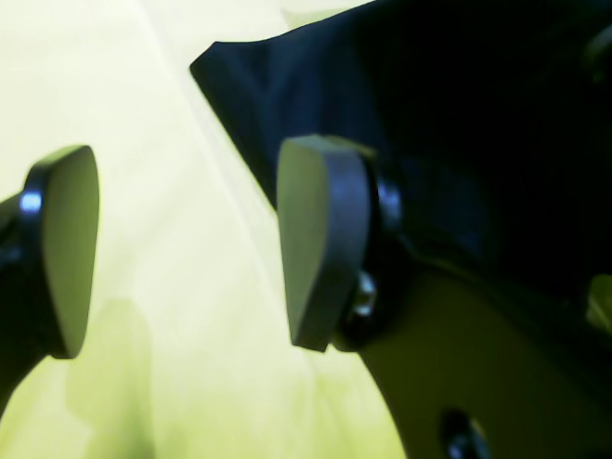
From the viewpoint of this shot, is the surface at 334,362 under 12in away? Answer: Yes
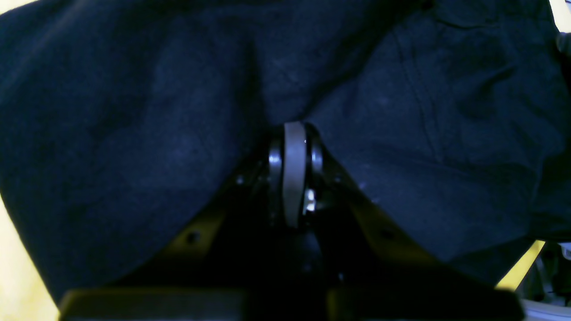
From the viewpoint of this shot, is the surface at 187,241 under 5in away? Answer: Yes
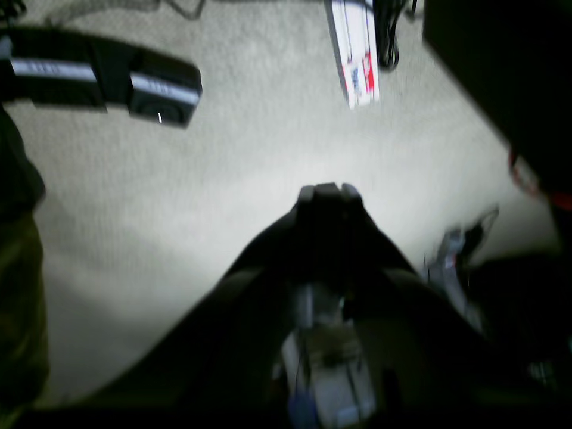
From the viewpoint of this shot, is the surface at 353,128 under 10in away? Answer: No
